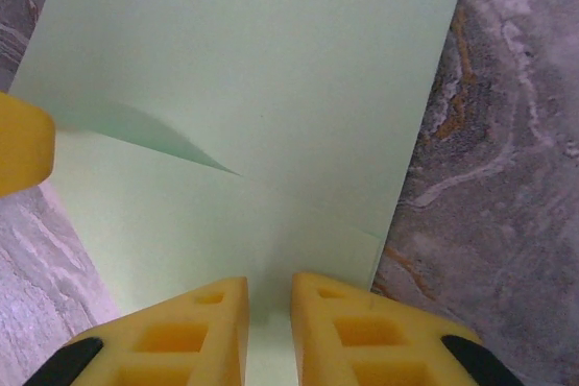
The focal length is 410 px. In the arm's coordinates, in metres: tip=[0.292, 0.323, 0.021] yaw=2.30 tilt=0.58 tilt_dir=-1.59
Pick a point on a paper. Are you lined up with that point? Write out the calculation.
Paper: pixel (268, 22)
Spot straight below the gripper: (277, 290)
Error right in the image ~ 0.000 m
Error up in the image ~ 0.062 m
Image right, in the arm's axes = (cos(yaw), sin(yaw)) = (cos(2.30), sin(2.30)) = (-0.666, 0.746)
Image up, in the arm's axes = (-sin(yaw), cos(yaw)) = (-0.746, -0.666)
Move = error right * image right + error up * image up = 0.000 * (-0.666, 0.746) + 0.062 * (-0.746, -0.666) = (-0.046, -0.041) m
Goal = tip + move = (0.292, 0.323) + (-0.046, -0.041) = (0.246, 0.282) m
Distance to move = sqrt((-0.046)**2 + (-0.041)**2) = 0.062 m
Lined up (within 0.02 m)? 0.062 >= 0.02, so no
